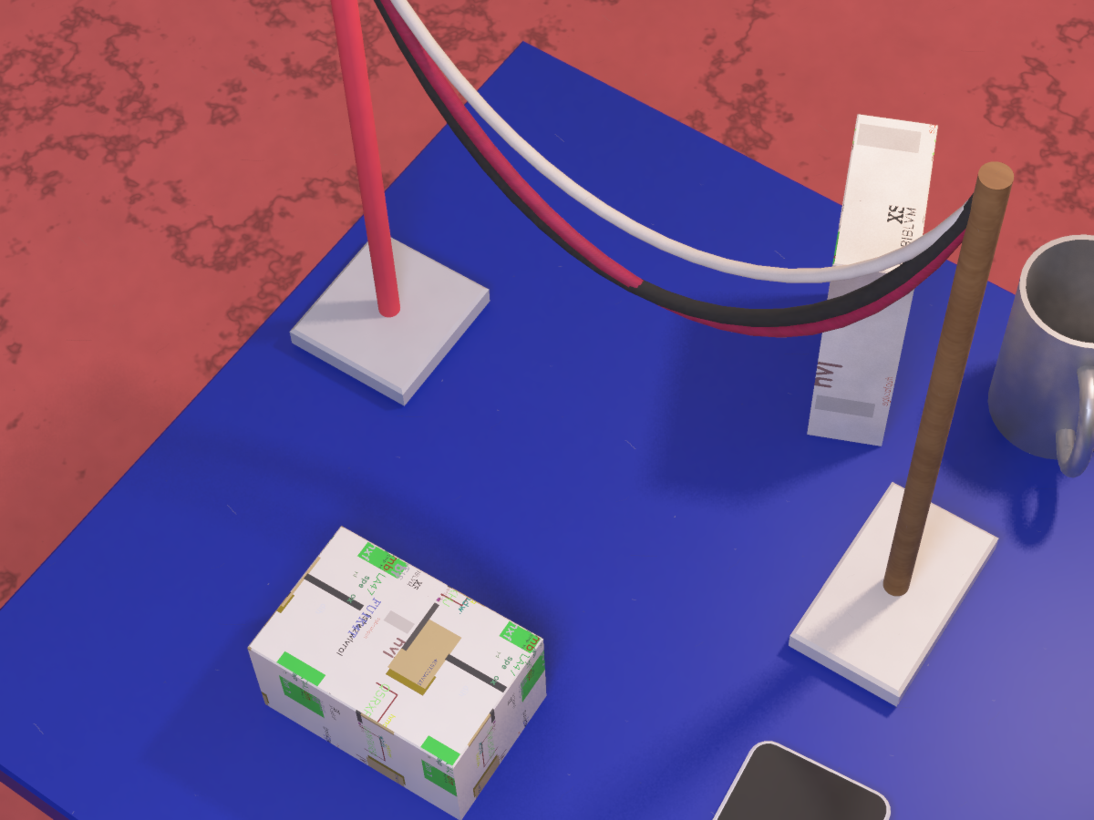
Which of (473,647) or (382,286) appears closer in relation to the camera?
(473,647)

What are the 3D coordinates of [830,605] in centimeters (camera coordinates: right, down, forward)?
(14.2, 9.8, 108.8)

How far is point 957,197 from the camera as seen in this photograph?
1996 millimetres

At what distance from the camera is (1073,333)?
3.808ft

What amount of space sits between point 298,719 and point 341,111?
109.1 cm

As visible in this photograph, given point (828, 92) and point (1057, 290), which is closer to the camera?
point (1057, 290)

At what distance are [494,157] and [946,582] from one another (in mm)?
317

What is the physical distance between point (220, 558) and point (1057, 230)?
108.3cm

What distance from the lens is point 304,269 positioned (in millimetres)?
1969

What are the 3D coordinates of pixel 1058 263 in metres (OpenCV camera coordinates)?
(0.261, -0.075, 1.109)

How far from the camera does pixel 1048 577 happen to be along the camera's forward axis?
1111 mm

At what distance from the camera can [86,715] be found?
3.550 ft

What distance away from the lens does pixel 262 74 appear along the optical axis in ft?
6.871

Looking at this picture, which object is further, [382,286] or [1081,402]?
[382,286]

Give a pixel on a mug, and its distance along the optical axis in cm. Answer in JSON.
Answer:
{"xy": [1047, 362], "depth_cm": 108.0}

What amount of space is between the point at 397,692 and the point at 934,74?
123.5 cm

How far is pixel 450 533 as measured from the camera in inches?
44.58

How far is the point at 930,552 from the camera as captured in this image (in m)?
1.103
